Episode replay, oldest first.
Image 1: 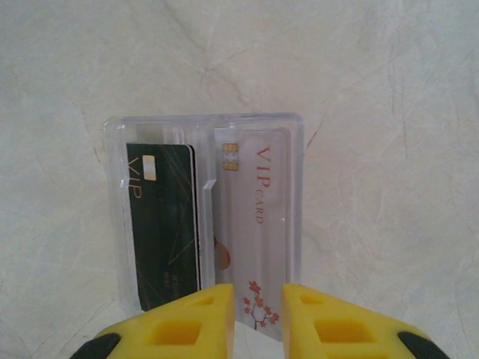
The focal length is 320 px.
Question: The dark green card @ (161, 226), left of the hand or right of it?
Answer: left

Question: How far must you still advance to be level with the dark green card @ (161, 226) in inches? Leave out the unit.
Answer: 1.8

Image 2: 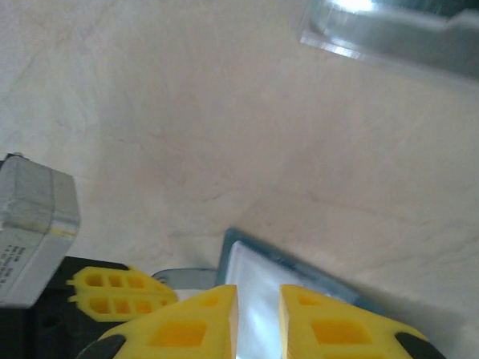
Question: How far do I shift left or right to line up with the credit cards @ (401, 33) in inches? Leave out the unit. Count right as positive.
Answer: 2.7

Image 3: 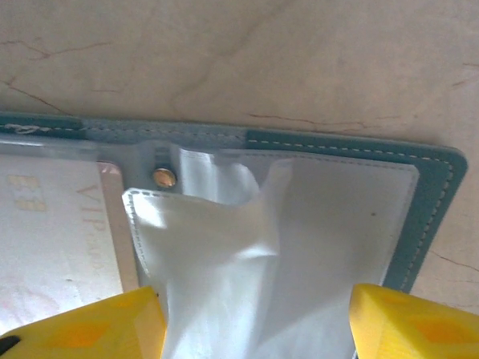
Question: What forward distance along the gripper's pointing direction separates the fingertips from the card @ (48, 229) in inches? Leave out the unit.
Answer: 0.4

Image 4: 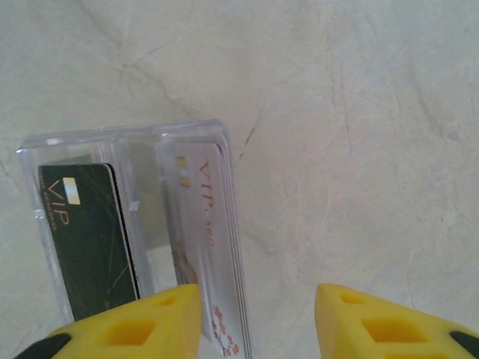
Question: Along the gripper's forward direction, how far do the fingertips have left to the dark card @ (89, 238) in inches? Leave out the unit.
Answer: 1.2

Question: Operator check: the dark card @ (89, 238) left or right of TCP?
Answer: left

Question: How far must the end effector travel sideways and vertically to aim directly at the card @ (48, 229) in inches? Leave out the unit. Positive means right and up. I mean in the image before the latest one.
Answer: [-2.5, 0.7]

